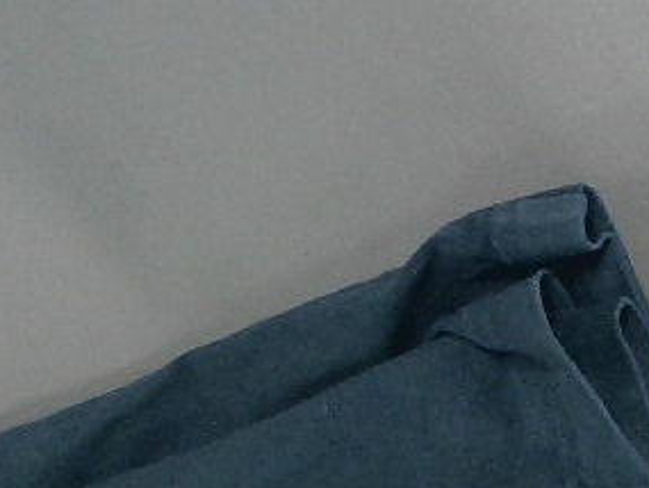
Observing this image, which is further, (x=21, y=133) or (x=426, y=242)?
(x=21, y=133)

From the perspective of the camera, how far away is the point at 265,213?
27.3cm

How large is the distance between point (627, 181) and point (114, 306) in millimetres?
139

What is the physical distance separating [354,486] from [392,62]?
0.109 meters

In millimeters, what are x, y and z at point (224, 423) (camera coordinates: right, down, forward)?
(-26, 46, 283)

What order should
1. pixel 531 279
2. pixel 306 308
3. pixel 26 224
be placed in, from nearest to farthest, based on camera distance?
pixel 531 279 → pixel 306 308 → pixel 26 224

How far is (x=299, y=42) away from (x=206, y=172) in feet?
0.138

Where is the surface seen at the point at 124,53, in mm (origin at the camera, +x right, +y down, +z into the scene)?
(-50, -48, 273)

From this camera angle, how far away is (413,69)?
0.832 feet

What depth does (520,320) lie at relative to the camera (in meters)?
0.248

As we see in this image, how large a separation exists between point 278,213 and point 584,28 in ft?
0.294

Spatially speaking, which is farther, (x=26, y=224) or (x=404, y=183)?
(x=26, y=224)

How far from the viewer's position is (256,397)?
27.9 cm

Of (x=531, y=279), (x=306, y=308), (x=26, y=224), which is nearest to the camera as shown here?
(x=531, y=279)

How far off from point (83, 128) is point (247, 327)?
2.62 inches

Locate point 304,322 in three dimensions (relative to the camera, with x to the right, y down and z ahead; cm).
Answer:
(-0.5, 2.0, 27.0)

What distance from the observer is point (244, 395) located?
0.917 feet

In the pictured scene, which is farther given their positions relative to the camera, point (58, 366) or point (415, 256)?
point (58, 366)

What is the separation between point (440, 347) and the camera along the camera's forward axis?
10.20 inches

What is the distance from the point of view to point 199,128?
272mm

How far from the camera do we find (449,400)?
26.1 cm

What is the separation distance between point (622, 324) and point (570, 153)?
4.3 centimetres

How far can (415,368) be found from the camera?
26.2cm
